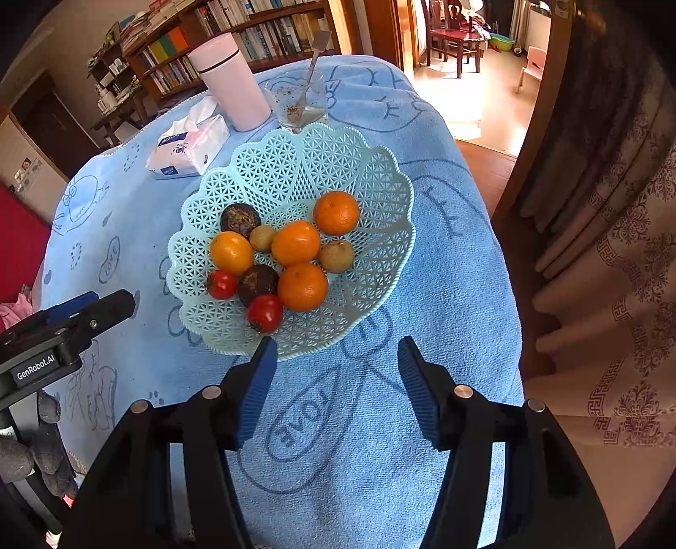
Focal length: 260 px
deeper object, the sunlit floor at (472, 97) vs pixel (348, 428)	The sunlit floor at (472, 97)
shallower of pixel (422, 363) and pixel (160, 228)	Pixel (422, 363)
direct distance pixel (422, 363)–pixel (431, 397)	2cm
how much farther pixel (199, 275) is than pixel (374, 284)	4cm
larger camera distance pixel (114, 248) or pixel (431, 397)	Pixel (114, 248)
